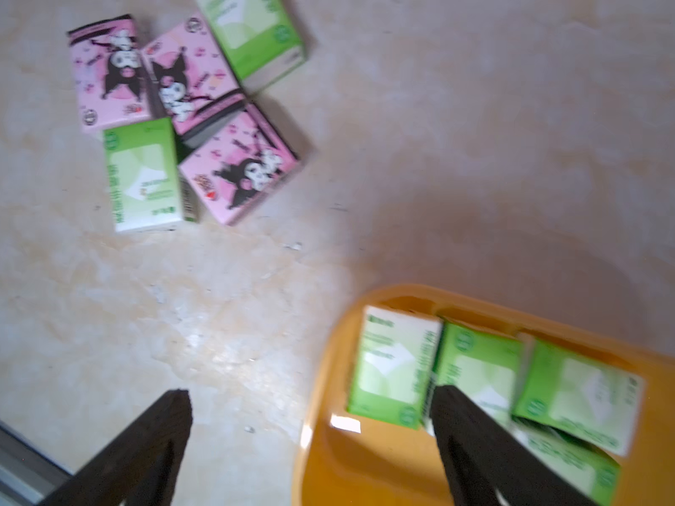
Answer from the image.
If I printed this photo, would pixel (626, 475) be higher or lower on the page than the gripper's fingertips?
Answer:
In the photo, pixel (626, 475) appears lower than the gripper's fingertips.
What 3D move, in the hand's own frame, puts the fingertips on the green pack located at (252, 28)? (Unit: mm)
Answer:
The hand-frame displacement from the fingertips to the green pack located at (252, 28) is 41 mm to the left, 130 mm up and 188 mm forward.
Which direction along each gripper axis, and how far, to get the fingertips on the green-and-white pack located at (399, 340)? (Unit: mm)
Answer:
The fingertips will meet the green-and-white pack located at (399, 340) after a gripper-frame move of 60 mm to the right, 45 mm down and 81 mm forward.
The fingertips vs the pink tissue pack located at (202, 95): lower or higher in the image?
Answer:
In the image, the fingertips appear lower than the pink tissue pack located at (202, 95).
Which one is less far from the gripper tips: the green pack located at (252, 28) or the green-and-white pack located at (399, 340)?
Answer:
The nearer one: the green-and-white pack.
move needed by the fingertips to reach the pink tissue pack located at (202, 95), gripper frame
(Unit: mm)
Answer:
Travel 77 mm to the left, 89 mm up and 167 mm forward.
